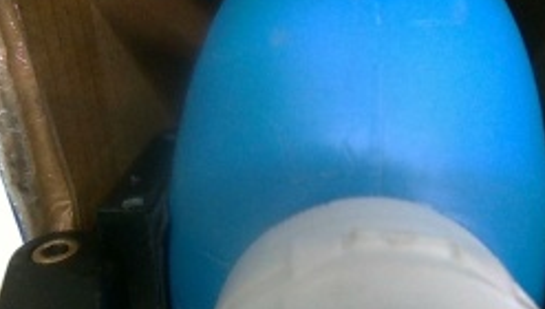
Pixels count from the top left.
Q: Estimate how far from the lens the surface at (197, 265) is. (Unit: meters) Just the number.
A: 0.074
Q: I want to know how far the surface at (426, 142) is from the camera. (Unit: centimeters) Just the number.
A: 6.5
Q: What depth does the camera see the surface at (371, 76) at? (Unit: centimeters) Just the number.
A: 6.4
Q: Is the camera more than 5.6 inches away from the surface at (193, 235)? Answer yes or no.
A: No
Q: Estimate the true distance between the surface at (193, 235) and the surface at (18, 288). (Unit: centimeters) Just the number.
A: 2.4
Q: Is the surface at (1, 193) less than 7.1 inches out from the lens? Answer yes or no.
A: No
